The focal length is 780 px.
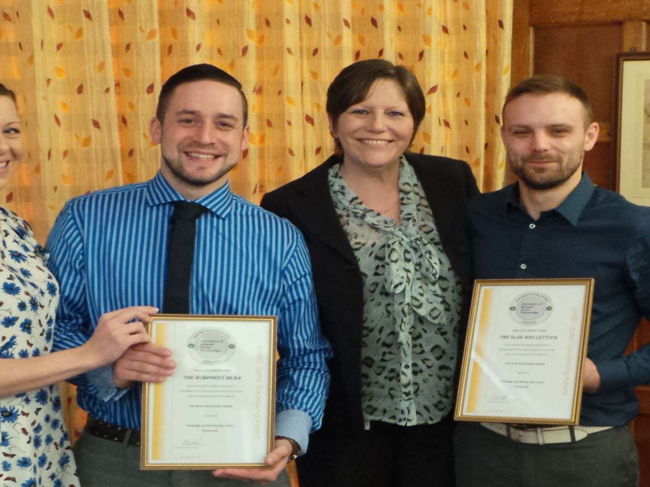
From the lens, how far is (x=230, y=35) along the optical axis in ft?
10.6

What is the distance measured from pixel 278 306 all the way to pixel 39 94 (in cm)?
177

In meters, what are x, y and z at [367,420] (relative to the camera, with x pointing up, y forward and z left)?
(-0.50, 2.19, -0.12)

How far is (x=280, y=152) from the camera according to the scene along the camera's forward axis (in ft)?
10.8

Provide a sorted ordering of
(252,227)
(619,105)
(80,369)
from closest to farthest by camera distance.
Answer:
1. (80,369)
2. (252,227)
3. (619,105)

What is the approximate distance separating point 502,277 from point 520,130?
1.31ft

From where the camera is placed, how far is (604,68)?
324cm

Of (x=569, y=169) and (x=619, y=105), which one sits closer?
(x=569, y=169)

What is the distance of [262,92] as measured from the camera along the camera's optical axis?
10.7 feet

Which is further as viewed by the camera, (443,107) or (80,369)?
(443,107)

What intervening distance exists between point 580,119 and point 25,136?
2.26 meters

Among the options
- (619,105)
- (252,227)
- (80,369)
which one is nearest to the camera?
(80,369)

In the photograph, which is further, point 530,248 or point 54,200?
point 54,200

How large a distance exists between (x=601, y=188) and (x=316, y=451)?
109cm

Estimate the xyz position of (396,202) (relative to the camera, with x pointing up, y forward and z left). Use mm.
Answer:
(123, 2335, -212)

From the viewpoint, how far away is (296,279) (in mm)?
2042

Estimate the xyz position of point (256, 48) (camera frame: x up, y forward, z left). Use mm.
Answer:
(812, 3252, 285)

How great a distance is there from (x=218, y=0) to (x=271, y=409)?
6.61 ft

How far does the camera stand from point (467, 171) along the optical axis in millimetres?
2481

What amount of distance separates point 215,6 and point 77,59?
62 centimetres

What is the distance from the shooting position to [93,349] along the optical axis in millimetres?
1729

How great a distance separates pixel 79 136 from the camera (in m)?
3.25

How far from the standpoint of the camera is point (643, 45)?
316cm
